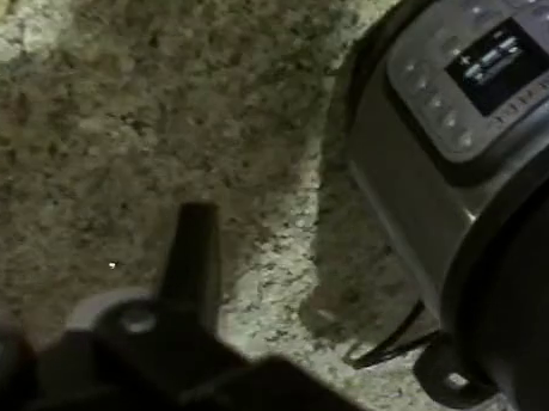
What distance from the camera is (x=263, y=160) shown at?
1.987 ft

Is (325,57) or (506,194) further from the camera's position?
(325,57)

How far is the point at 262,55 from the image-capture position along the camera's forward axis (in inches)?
21.51

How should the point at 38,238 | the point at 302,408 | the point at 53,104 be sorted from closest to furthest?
1. the point at 302,408
2. the point at 53,104
3. the point at 38,238

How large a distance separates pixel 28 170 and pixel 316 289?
27.2cm

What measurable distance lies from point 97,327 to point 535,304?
0.344 meters

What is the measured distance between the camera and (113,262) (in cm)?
62.5

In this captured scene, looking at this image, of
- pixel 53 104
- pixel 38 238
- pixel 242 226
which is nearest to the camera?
pixel 53 104

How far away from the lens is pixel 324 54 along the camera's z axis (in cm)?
56.2

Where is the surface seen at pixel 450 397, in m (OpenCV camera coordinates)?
(0.105, 0.113, 0.526)

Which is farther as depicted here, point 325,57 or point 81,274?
point 81,274

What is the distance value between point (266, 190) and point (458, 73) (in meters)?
0.207

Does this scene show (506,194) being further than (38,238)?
No

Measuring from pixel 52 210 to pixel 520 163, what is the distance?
307 mm

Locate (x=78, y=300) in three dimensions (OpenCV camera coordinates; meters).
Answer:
(-0.141, 0.068, 0.639)

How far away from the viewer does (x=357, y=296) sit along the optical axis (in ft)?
2.445

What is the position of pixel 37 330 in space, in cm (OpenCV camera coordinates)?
(-17.1, 9.0, 64.7)

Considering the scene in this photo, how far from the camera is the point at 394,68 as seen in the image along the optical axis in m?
0.500

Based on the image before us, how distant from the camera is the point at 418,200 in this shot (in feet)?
1.598

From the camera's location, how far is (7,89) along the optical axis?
1.654 ft

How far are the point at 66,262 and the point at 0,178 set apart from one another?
0.089m

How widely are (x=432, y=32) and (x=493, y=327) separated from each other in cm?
16.4

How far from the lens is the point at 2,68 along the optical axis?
1.625 ft
